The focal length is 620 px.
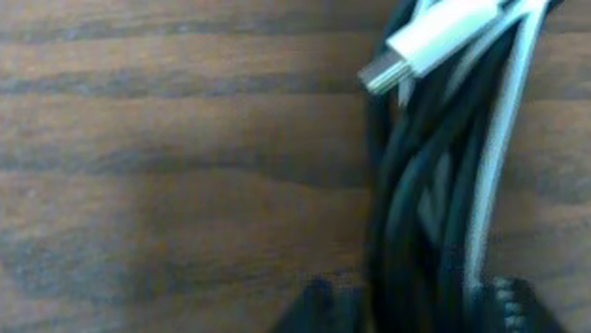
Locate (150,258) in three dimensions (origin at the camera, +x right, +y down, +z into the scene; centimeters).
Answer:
(-2.4, 1.5, 11.4)

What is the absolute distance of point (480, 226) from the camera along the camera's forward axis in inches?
4.00

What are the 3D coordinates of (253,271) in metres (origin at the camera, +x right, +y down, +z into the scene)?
(-0.007, 0.018, 0.113)

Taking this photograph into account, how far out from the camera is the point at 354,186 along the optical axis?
11.3cm

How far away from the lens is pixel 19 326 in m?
0.115

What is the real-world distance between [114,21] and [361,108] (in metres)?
0.048

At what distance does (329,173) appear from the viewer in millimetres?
114

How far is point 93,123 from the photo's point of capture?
117 mm

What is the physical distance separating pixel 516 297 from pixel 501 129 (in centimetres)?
3.1

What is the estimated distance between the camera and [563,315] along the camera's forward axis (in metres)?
0.109

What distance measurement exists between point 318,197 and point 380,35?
0.107 feet

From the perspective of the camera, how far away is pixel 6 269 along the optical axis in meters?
0.116

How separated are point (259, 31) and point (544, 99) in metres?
0.056

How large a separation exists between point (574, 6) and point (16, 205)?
109mm

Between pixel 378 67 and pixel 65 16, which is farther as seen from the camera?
pixel 65 16

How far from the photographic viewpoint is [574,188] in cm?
11.0

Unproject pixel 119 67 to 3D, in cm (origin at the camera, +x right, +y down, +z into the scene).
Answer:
(-3.1, -1.8, 11.8)

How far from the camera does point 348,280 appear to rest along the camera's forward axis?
112 mm

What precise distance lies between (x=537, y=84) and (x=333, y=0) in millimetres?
43
